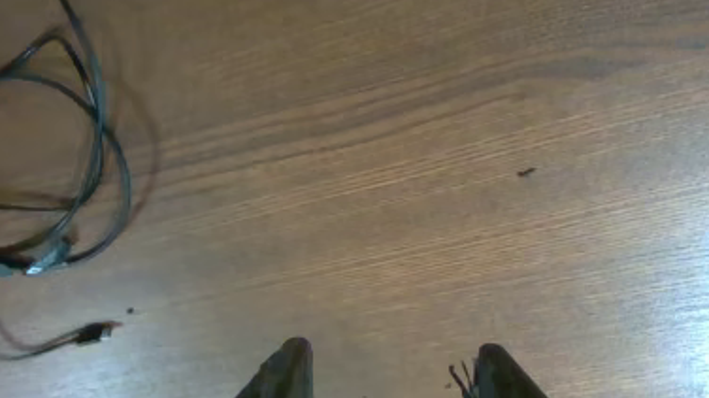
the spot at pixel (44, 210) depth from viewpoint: 41.7 cm
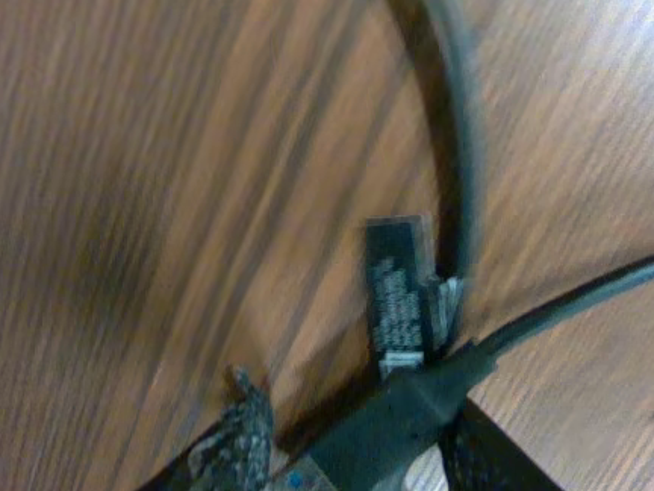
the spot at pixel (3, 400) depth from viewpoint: 10.7 cm
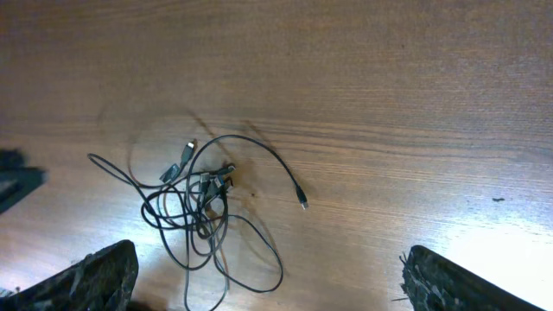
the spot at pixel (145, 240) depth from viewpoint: 47.2 cm
